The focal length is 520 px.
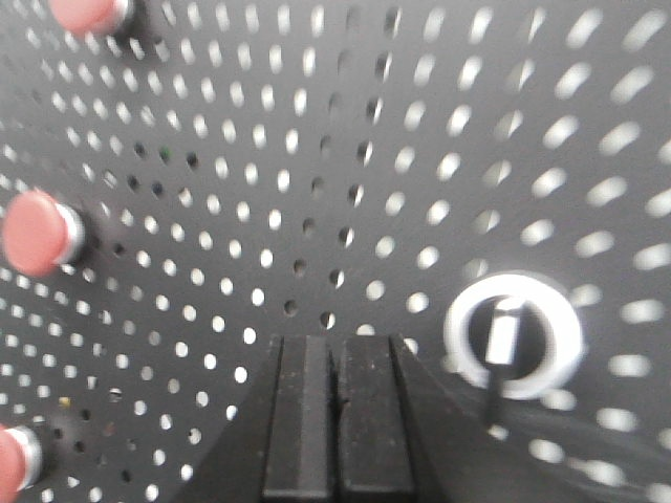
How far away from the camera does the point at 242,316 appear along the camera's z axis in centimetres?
21.0

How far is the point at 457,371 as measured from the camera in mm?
175

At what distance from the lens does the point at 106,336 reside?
24.1 cm

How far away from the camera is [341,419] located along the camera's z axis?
0.085 metres

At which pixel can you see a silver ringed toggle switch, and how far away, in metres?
[511,336], 0.151 metres

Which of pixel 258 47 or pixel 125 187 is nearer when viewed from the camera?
pixel 258 47

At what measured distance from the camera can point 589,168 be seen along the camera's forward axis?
161mm

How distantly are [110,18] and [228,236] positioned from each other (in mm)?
112

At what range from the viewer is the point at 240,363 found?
0.209 m

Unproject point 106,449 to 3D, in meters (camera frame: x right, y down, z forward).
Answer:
(-0.103, 0.098, 0.238)

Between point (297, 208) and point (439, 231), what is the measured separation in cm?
5.6

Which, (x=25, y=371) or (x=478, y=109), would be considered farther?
(x=25, y=371)

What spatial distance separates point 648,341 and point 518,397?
0.137ft

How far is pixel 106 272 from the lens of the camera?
24.2cm

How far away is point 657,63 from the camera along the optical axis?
0.155 m

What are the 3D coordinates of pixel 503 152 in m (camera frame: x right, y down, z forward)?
(0.056, -0.027, 0.171)

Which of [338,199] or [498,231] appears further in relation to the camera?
[338,199]

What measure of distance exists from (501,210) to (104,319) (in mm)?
182
